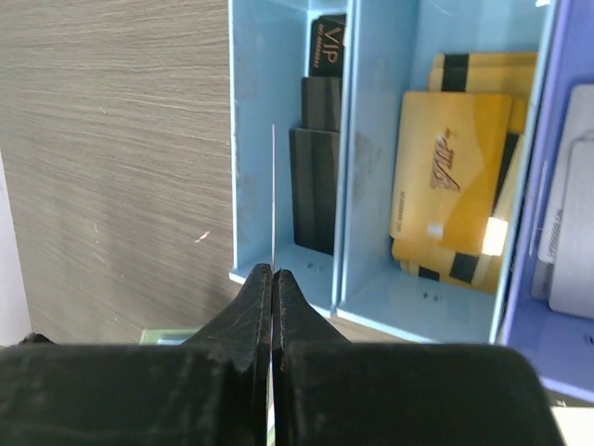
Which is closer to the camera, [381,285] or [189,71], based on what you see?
[381,285]

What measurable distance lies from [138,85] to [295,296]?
1.095 feet

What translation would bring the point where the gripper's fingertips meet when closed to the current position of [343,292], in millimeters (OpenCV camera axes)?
(33, 19, 62)

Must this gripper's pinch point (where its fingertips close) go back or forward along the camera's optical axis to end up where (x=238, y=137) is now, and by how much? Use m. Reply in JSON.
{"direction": "forward", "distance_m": 0.077}

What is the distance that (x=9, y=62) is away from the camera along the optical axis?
0.49 metres

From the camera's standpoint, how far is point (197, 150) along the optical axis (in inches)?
13.63

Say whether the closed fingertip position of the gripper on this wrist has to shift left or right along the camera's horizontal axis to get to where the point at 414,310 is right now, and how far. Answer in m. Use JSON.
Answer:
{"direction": "right", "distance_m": 0.071}

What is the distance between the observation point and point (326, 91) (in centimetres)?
24.4

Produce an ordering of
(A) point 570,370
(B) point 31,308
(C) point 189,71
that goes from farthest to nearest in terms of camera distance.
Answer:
(B) point 31,308 → (C) point 189,71 → (A) point 570,370

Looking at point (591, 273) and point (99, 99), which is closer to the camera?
point (591, 273)

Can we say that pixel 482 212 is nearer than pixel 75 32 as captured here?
Yes

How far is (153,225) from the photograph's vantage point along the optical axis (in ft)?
1.34

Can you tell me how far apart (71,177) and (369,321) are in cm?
42.6

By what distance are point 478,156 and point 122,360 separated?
8.37 inches

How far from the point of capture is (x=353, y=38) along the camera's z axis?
17.6cm

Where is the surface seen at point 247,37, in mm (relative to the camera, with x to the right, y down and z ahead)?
(-27, -100, 214)

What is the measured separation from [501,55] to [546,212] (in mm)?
81

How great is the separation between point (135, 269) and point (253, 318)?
401mm

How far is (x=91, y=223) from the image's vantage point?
1.565 ft

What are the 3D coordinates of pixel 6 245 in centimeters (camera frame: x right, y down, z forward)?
(-48.7, 3.8, 64.9)

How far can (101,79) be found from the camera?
0.39m

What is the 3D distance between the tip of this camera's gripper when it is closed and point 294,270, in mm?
107

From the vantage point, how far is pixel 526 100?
196 mm

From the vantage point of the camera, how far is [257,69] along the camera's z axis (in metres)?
0.23

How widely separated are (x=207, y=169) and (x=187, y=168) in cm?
2.4

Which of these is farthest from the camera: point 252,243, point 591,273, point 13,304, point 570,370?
point 13,304

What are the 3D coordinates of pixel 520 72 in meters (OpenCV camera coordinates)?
(0.107, -0.073, 0.197)
